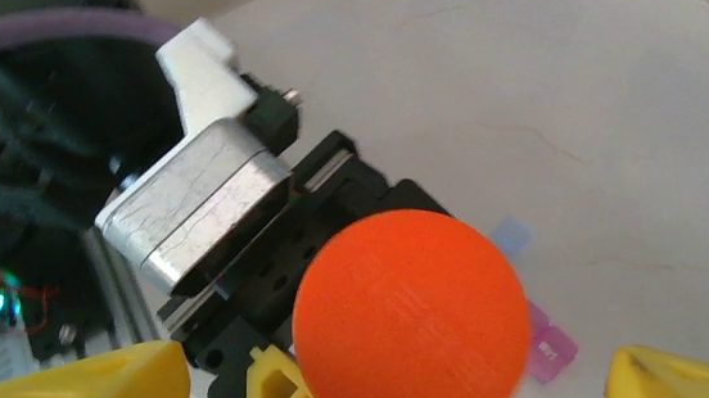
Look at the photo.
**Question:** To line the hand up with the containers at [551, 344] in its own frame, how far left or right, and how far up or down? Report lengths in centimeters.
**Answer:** right: 12.1, then down: 21.0

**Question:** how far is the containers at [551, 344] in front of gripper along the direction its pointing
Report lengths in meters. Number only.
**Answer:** 0.224

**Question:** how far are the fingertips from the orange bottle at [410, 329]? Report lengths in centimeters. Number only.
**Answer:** 0.8

